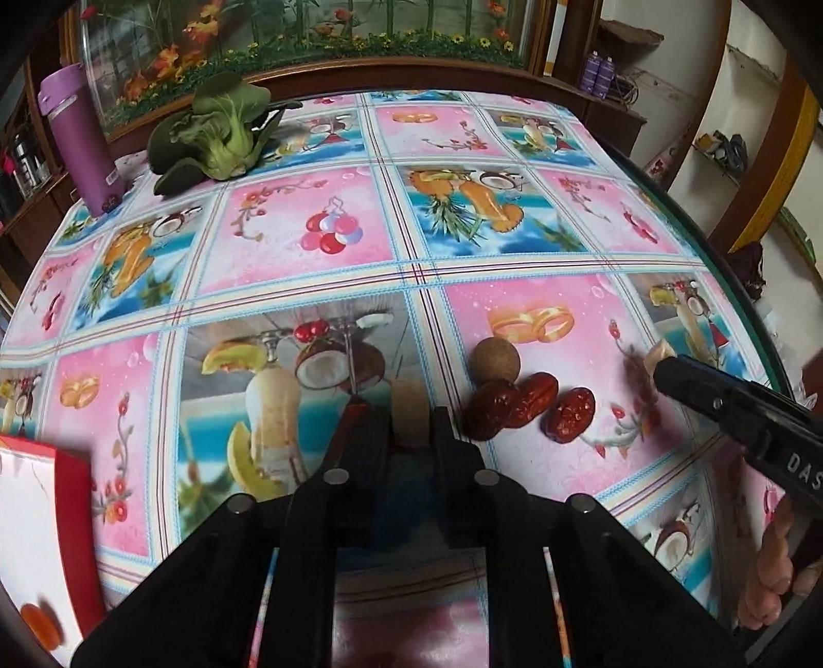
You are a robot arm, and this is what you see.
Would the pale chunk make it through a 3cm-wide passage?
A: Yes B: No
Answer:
A
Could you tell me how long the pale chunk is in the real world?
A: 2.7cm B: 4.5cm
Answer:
A
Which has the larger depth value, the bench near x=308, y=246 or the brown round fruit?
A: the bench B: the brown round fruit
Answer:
A
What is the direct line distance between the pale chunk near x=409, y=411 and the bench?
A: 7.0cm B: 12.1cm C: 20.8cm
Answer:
B
